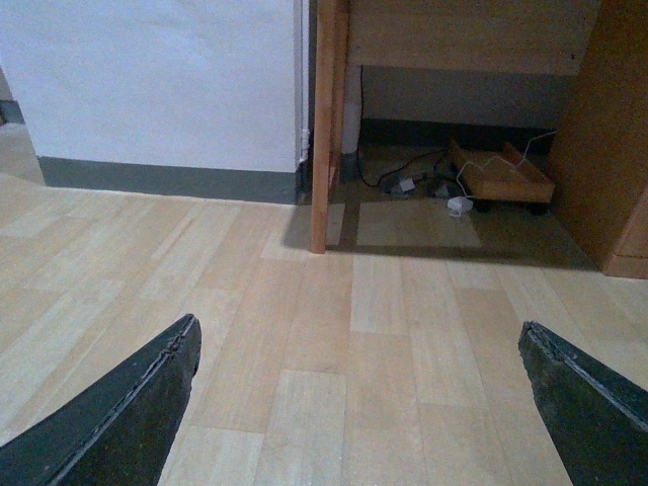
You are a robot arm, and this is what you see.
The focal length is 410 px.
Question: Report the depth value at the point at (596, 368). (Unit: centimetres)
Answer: 8.0 cm.

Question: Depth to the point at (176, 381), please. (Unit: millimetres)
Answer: 86 mm.

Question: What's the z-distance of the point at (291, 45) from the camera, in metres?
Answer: 0.941 m.

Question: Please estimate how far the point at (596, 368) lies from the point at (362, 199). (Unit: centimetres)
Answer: 128.4 cm.

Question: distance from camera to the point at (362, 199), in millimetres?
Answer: 1348 mm.

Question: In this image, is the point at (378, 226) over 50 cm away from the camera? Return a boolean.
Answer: True

